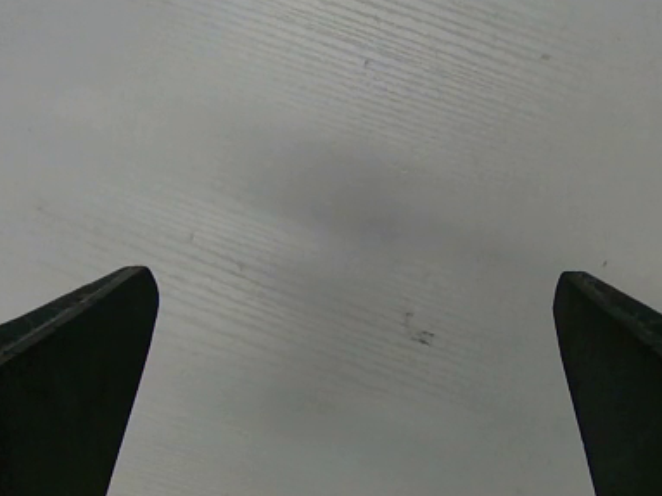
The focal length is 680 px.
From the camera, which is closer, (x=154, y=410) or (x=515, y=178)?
(x=515, y=178)

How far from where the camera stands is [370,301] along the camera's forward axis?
0.293 metres

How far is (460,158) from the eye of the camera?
0.280 meters

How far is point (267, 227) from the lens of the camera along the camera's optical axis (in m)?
0.290

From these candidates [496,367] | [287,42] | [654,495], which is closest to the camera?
[654,495]

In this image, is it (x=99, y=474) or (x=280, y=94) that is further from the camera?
(x=280, y=94)

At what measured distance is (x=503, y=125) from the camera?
0.276 m

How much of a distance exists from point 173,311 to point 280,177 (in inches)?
2.95

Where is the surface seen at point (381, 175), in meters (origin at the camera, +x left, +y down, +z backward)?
(-0.021, -0.031, -0.283)

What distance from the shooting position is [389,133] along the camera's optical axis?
0.917 feet

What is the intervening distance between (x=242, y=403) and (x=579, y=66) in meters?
0.205

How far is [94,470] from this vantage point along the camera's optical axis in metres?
0.124

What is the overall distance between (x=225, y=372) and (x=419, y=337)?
0.282 ft

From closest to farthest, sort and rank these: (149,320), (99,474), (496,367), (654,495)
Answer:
(654,495)
(99,474)
(149,320)
(496,367)

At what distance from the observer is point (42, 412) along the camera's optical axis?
105 mm

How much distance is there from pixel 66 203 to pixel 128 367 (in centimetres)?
17.3

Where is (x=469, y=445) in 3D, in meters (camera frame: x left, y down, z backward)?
(-0.062, 0.088, -0.304)

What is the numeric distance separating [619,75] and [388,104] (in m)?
0.098

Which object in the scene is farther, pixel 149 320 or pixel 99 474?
pixel 149 320

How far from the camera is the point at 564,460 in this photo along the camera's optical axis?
303 mm

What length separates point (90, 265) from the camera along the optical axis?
0.296 m

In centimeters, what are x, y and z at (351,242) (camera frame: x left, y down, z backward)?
(-0.9, -0.3, -28.9)

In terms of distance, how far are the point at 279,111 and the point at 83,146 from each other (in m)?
0.083
